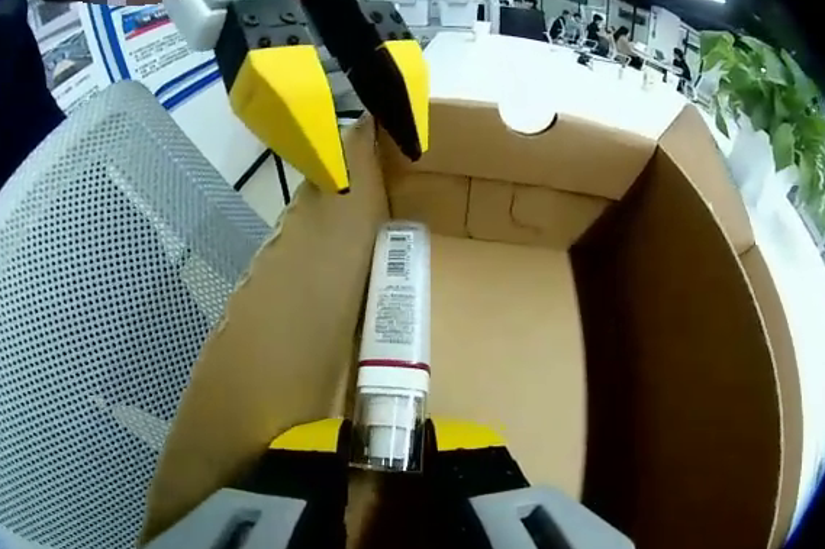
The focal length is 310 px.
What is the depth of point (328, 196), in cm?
10.5
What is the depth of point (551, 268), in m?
0.16
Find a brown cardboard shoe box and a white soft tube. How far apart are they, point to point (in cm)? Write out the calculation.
Brown cardboard shoe box: at (611, 330), depth ≈ 13.2 cm
White soft tube: at (389, 417), depth ≈ 10.8 cm
Gap in the image plane ≈ 12.4 cm
Depth gap = 13.2 − 10.8 = 2.4 cm
Distance = √(gap in the image plane² + depth gap²) = √(12.4² + 2.4²) = 12.6 cm
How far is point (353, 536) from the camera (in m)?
0.09
